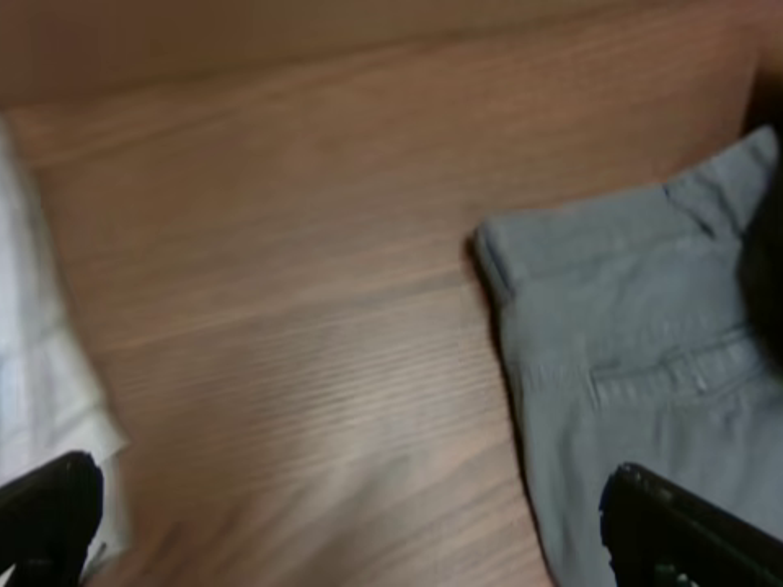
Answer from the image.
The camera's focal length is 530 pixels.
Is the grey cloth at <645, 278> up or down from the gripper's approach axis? down
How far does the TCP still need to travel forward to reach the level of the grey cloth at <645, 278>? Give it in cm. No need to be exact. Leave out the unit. 21
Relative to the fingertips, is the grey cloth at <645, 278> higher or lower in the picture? higher
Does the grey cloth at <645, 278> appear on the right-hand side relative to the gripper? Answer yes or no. yes
